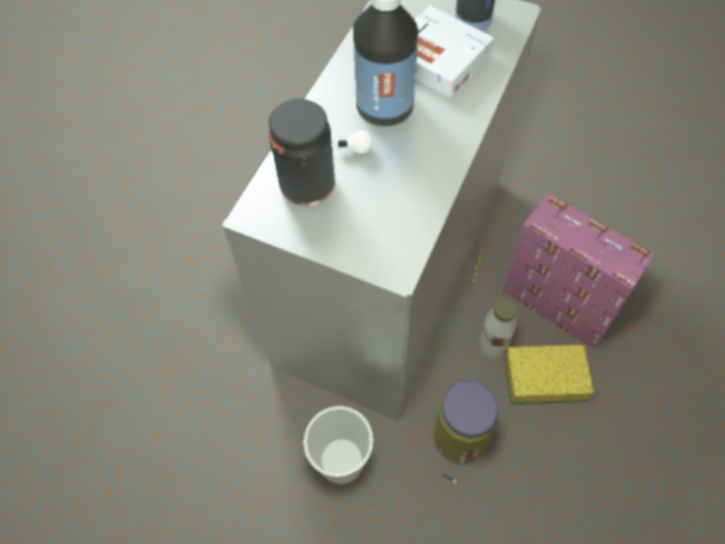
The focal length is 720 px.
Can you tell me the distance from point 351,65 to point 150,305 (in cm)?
53.5

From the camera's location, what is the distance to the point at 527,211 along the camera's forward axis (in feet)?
4.054

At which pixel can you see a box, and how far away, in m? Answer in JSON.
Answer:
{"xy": [574, 269], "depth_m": 0.989}

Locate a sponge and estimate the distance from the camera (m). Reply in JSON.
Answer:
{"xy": [548, 374], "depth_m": 1.056}

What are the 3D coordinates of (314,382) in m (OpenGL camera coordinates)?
(-0.070, -0.160, -1.085)

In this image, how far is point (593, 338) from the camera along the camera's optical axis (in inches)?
42.96

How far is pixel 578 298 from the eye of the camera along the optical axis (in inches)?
40.74

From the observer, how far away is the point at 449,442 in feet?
3.178

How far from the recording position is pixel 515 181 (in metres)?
1.266

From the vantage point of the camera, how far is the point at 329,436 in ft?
3.396

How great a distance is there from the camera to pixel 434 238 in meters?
0.748

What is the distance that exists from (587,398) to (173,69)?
0.975 m

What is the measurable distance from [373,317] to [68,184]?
75.1cm

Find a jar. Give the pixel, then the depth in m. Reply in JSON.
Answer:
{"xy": [466, 421], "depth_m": 0.928}

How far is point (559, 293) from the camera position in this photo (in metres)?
1.060

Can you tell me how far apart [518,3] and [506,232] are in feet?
1.363

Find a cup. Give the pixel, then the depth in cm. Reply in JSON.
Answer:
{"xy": [338, 444], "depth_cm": 105.2}

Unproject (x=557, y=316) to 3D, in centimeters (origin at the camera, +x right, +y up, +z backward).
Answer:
(29.9, -6.6, -111.0)
